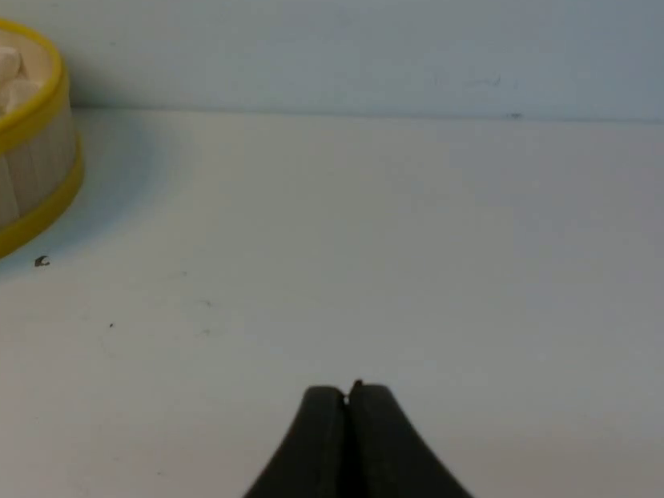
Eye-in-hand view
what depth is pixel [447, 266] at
0.409 metres or so.
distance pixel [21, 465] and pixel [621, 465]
I get 0.239 metres.
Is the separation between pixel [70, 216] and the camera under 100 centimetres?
yep
